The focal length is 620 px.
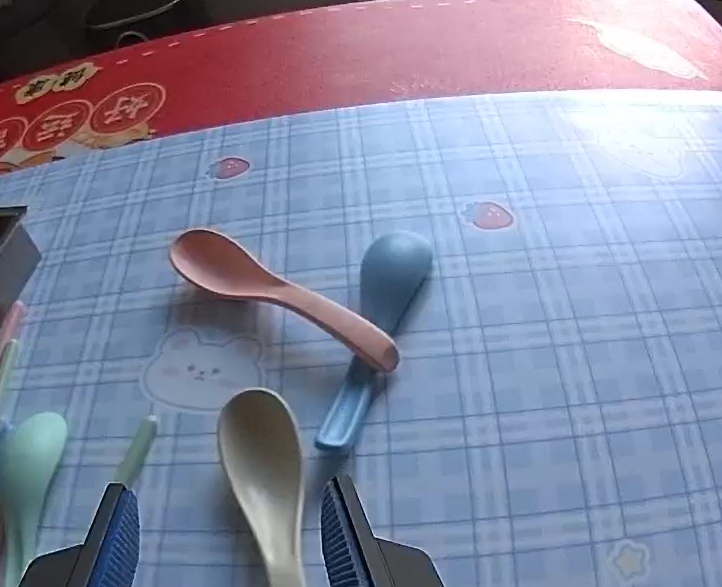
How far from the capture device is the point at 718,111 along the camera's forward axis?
422 millimetres

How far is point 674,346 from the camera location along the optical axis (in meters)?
0.29

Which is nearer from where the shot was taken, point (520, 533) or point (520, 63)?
point (520, 533)

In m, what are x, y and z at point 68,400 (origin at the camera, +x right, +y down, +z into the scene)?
(-0.157, 0.057, 0.305)

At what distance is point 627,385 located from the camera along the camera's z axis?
0.28m

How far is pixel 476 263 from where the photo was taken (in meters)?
0.34

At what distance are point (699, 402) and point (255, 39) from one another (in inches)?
19.24

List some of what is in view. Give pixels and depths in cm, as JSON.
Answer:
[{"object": "beige spoon", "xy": [272, 502], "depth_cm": 24.6}]

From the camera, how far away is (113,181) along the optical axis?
0.43 m

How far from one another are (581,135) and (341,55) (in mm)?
221

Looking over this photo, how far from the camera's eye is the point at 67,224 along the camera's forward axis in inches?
15.99

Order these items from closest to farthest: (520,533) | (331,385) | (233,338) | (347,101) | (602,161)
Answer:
(520,533)
(331,385)
(233,338)
(602,161)
(347,101)

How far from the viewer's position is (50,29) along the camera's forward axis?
3.835 feet

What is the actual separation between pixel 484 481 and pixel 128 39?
1.08 metres

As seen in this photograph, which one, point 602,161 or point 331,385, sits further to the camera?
point 602,161

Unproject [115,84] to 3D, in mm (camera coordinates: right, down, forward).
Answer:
(-228, -209, 544)

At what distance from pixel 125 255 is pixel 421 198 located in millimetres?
191

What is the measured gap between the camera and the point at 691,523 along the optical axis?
232 millimetres
